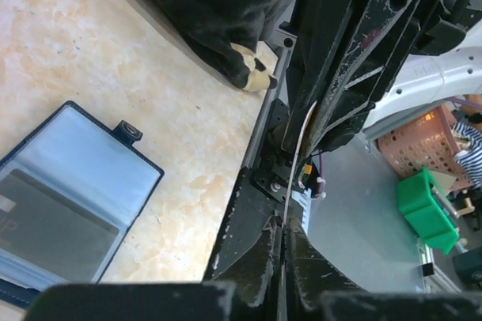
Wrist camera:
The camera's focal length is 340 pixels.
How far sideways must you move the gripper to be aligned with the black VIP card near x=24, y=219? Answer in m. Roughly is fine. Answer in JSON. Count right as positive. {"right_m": -0.18}
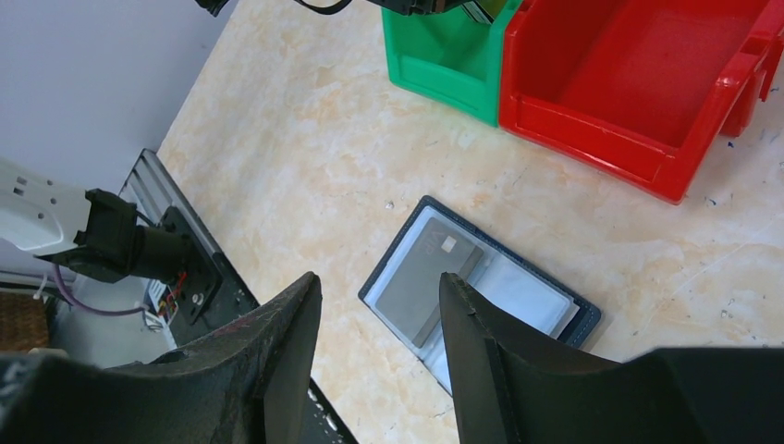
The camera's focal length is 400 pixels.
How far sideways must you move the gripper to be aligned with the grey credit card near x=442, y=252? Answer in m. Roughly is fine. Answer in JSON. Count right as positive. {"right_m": 0.04}
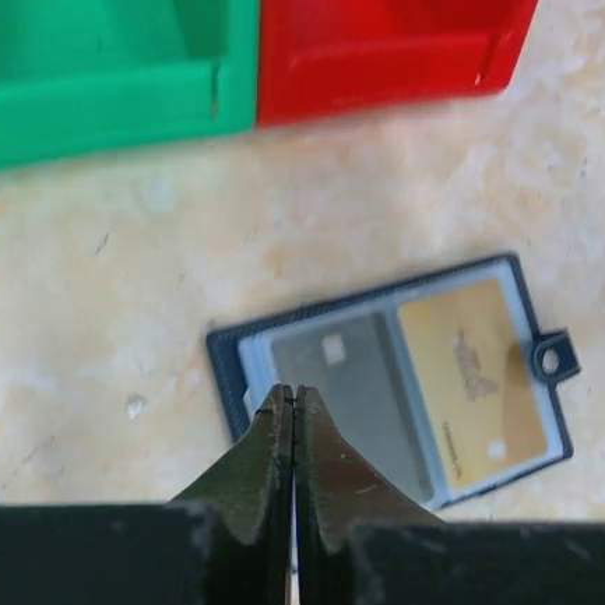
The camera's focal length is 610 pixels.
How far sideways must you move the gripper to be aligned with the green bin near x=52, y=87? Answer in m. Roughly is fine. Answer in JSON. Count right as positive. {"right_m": -0.08}
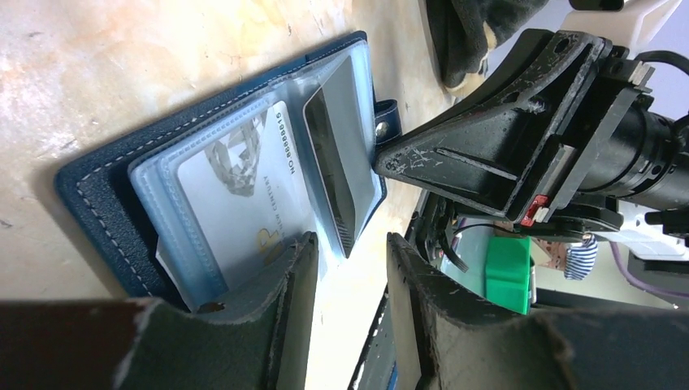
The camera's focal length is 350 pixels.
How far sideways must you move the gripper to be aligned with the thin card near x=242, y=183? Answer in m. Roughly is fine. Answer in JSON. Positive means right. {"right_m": -0.03}
